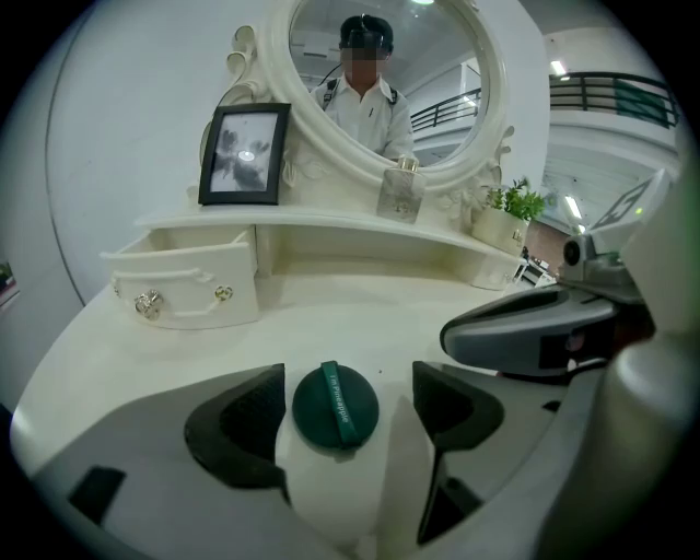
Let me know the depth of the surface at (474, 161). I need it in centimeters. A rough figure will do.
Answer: 26 centimeters
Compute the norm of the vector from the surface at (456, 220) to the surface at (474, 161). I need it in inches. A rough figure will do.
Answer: 6 inches
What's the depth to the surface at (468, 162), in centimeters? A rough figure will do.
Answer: 26 centimeters
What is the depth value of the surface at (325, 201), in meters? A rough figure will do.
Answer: 0.27 meters
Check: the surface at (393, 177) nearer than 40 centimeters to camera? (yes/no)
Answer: yes
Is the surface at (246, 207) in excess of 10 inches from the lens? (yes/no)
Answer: no
